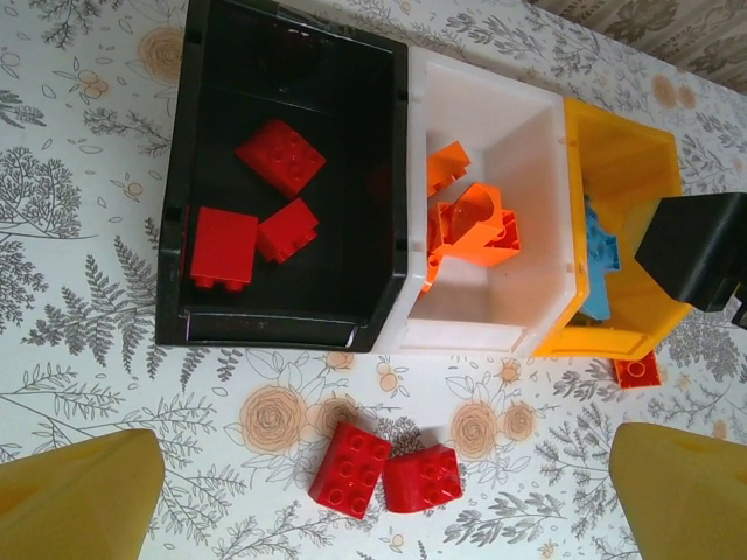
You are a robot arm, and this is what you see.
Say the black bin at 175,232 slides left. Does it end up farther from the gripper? Yes.
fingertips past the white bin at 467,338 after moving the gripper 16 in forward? Yes.
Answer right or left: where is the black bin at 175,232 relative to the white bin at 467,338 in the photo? Left.
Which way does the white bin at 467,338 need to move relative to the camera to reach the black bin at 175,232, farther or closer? Closer.
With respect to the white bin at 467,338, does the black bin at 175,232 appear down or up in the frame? Up.
